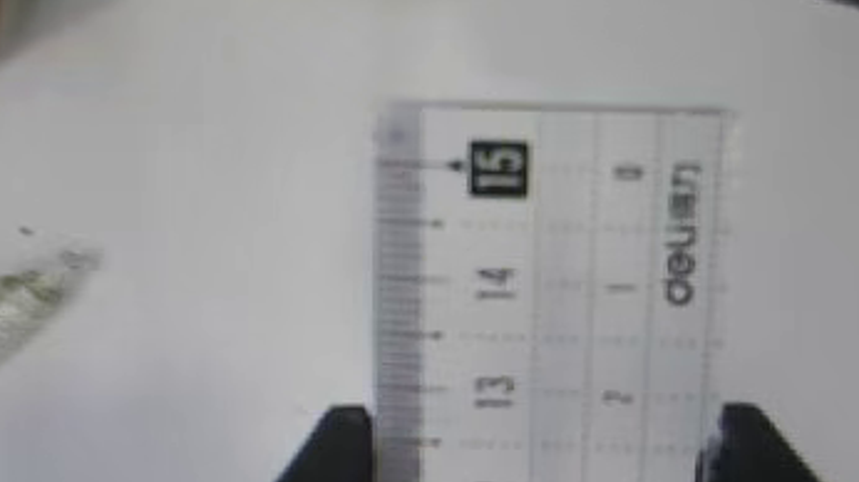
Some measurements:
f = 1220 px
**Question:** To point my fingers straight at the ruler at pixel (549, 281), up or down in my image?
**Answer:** up

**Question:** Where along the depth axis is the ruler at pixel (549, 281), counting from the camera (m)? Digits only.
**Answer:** 0.117

